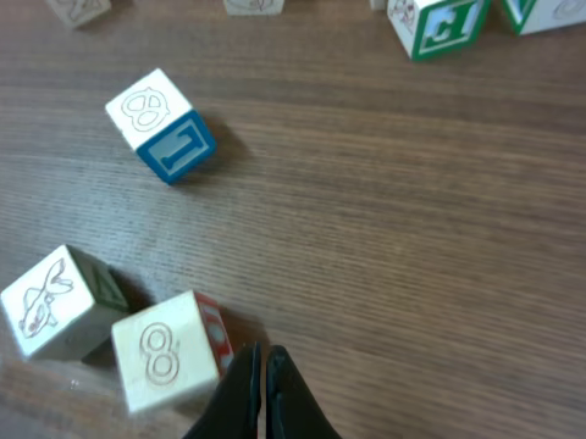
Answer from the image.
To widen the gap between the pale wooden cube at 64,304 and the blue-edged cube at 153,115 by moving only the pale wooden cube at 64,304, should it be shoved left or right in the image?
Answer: Left
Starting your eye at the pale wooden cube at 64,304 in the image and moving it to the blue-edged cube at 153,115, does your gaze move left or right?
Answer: Right
